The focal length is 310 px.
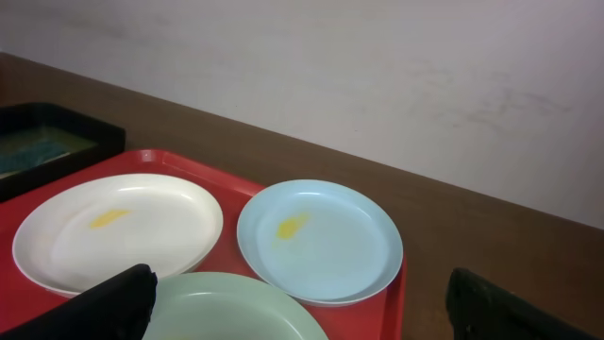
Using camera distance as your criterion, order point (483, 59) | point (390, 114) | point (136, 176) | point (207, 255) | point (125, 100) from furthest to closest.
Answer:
1. point (125, 100)
2. point (390, 114)
3. point (483, 59)
4. point (136, 176)
5. point (207, 255)

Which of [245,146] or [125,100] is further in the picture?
[125,100]

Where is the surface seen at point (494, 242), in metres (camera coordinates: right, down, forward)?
(0.289, 0.109, 0.450)

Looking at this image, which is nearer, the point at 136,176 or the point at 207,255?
the point at 207,255

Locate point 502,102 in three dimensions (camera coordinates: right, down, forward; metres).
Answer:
(0.348, -0.113, 0.519)

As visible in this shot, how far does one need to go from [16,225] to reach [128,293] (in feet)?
1.099

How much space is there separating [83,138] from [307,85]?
398 millimetres

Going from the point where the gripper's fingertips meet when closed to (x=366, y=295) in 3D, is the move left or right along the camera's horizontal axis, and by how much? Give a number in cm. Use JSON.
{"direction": "right", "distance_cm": 6.6}

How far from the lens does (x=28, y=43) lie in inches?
30.92

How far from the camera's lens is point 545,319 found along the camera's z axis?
62mm

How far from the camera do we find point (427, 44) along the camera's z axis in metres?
0.519

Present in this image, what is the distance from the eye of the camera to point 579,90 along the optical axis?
0.480 meters

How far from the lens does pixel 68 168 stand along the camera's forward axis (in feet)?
1.221

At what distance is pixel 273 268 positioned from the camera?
31.7 centimetres

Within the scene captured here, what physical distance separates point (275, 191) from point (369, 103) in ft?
0.970

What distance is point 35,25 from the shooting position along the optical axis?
75.2 cm

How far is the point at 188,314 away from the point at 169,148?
1.098 ft

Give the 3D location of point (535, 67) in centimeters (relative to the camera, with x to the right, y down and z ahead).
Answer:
(37.8, -16.2, 48.5)

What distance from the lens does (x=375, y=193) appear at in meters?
0.514

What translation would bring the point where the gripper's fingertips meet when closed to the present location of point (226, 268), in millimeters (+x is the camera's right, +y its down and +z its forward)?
(-73, 67, 216)

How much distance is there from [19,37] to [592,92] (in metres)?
1.242

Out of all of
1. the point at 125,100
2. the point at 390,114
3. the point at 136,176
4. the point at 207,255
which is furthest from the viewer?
the point at 125,100

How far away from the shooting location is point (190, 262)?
0.999ft

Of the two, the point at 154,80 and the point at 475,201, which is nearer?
the point at 475,201

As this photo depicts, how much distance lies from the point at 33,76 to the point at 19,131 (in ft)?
1.163

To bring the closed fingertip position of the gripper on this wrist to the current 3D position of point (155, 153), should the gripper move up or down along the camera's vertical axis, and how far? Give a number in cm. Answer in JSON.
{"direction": "up", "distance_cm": 5.8}

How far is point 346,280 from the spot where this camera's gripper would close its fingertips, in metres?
0.245
